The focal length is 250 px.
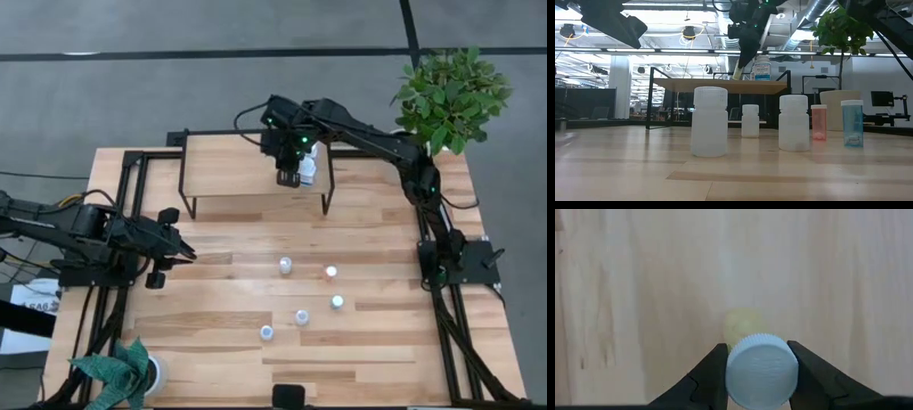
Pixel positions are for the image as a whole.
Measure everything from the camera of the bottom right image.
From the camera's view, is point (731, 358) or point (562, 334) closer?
point (731, 358)

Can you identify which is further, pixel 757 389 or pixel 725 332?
pixel 725 332

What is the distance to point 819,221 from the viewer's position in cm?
17.2

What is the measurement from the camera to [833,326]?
0.171 meters

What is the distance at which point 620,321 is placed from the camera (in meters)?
0.291

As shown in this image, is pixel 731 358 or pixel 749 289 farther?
pixel 749 289

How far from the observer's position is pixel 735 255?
0.164 meters

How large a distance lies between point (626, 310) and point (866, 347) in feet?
0.821

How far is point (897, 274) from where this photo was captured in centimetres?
17.8

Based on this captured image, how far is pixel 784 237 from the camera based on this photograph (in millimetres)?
168

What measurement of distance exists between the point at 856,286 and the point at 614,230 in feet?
0.883

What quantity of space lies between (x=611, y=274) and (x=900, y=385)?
0.992 feet

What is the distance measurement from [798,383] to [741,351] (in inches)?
0.86

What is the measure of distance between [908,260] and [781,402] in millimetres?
158

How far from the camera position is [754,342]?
0.085 metres

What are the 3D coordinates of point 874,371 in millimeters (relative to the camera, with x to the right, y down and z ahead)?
(97, 43, 174)

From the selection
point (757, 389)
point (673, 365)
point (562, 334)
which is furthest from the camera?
point (562, 334)

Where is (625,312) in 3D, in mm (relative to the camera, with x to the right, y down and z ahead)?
(-129, 4, 292)

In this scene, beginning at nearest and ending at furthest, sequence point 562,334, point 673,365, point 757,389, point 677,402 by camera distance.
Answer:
point 677,402, point 757,389, point 673,365, point 562,334

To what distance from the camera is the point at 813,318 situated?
0.555ft

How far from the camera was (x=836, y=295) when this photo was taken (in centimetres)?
17.2

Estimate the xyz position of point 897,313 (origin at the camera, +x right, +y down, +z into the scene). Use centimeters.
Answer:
(11.5, 0.3, 17.7)

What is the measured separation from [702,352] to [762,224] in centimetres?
9.3
